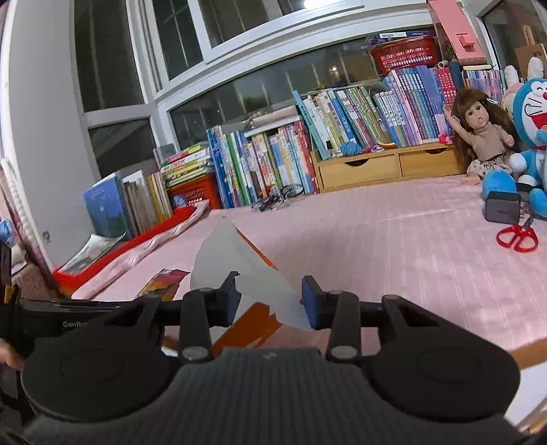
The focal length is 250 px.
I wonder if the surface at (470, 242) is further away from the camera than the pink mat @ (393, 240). no
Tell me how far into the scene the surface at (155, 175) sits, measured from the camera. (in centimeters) around 91.2 cm
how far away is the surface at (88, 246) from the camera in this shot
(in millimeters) around 740 mm
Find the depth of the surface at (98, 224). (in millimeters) around 770 mm
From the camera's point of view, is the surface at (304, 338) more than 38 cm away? no
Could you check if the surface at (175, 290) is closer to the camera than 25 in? yes
